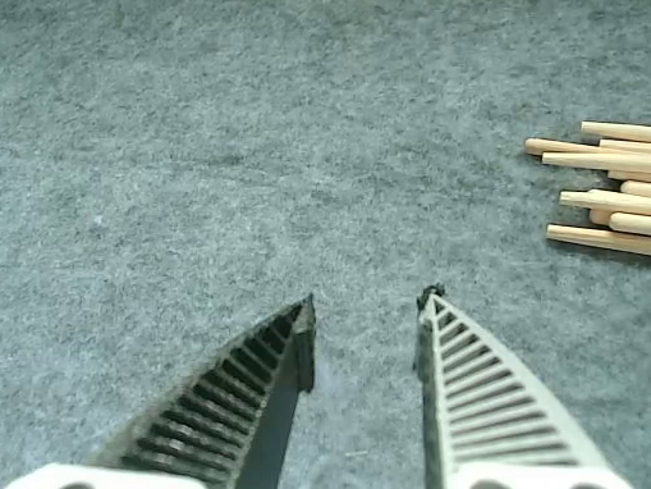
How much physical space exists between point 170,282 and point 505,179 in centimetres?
12.4

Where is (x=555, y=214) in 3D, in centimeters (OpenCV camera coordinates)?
(7.7, -1.0, 19.1)

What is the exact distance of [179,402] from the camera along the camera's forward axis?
0.310 feet

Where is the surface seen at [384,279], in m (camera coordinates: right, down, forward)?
(0.020, 0.012, 0.192)

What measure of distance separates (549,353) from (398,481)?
0.06 meters

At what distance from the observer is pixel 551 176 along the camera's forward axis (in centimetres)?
19.8

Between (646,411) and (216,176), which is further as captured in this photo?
(216,176)

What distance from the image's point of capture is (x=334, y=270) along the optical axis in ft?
0.65

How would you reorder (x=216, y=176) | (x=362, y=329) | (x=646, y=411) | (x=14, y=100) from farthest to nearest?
(x=14, y=100) > (x=216, y=176) > (x=362, y=329) > (x=646, y=411)

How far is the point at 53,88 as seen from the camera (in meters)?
0.27

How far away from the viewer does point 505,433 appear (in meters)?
0.09

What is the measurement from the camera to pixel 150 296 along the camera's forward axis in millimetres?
207

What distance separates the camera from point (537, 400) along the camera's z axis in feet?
0.30

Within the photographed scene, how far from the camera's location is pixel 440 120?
0.715ft

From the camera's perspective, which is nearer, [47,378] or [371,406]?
[371,406]

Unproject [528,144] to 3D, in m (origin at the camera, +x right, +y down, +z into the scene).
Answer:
(0.071, -0.035, 0.200)

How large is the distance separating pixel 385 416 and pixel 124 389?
8.6 cm

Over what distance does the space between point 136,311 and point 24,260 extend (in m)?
0.06

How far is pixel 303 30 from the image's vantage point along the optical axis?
0.26 metres

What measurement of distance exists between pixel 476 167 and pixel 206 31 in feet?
0.48

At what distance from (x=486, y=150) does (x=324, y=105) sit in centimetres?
6.8

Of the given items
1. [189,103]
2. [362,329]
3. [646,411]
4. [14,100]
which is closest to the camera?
[646,411]

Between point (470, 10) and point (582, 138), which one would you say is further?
point (470, 10)
